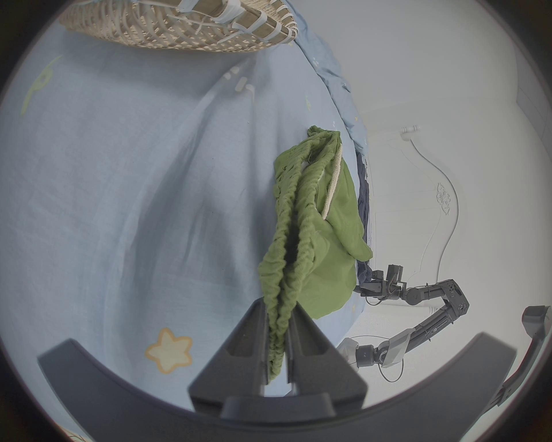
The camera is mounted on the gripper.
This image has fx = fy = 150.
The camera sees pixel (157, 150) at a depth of 0.075 metres.
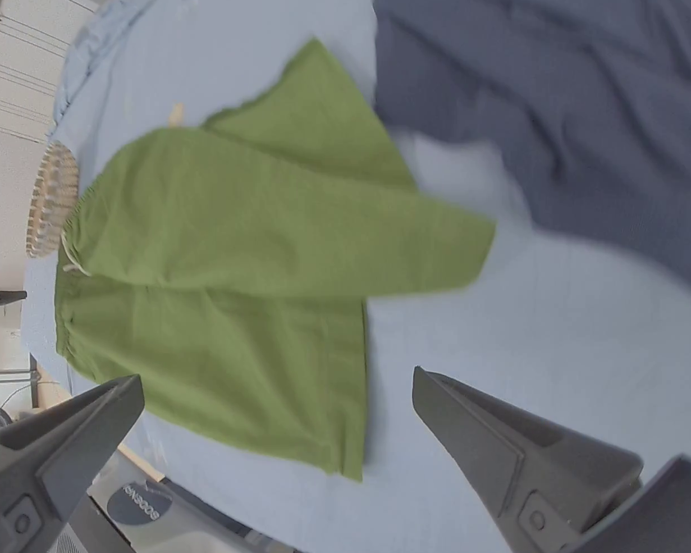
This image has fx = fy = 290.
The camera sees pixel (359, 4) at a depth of 0.181 metres.
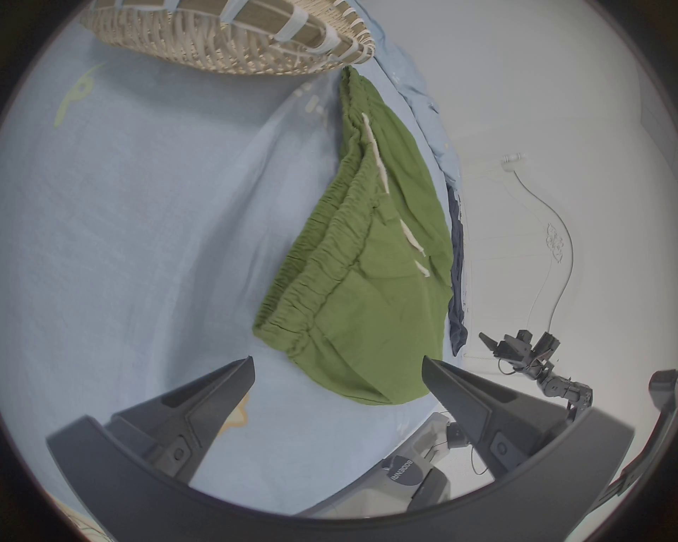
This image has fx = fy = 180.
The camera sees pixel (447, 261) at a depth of 0.329 metres.
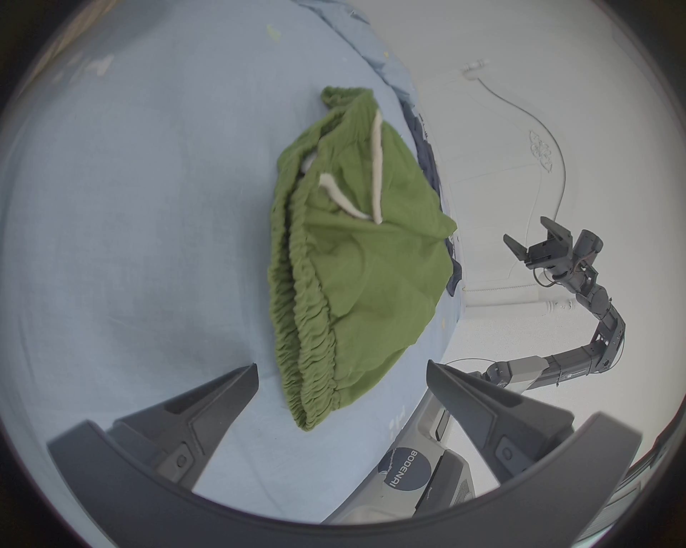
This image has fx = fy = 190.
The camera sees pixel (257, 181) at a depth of 0.107 metres.
